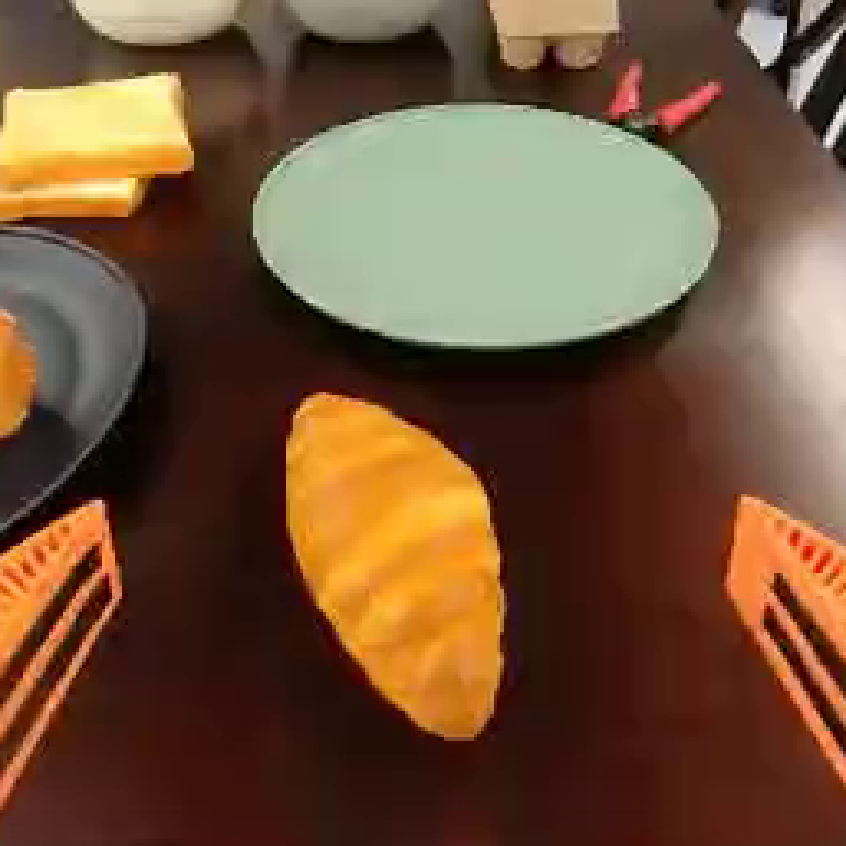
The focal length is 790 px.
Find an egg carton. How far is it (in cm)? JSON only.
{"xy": [554, 1], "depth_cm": 60.4}
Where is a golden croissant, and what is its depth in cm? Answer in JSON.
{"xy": [399, 564], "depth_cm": 24.0}
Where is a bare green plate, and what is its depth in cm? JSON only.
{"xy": [488, 228], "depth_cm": 45.1}
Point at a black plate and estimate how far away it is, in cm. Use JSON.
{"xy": [87, 409], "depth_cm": 33.6}
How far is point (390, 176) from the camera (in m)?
0.49
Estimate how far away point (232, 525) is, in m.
0.30
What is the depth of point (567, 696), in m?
0.25
